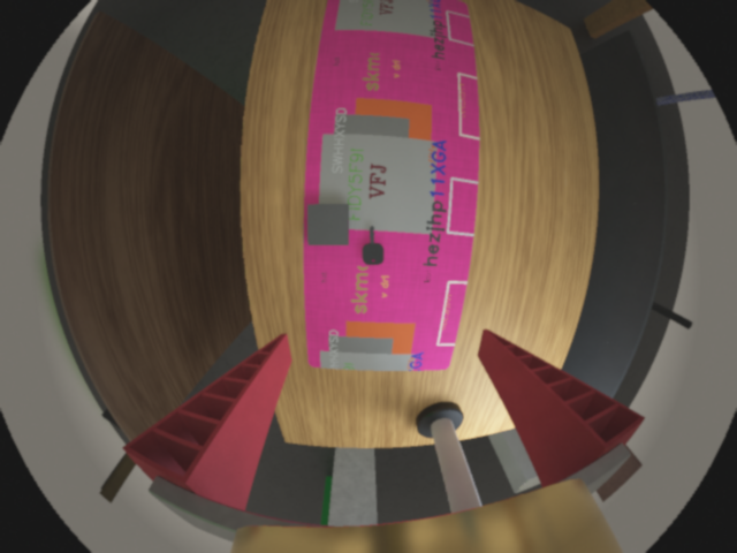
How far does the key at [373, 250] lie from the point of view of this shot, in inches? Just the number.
11.9
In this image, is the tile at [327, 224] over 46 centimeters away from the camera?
No
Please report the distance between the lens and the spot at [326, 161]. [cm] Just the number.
27.3
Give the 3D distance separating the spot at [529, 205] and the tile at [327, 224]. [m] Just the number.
0.285
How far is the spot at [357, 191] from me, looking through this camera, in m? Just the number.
0.284
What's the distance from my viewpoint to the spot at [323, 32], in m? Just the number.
0.215
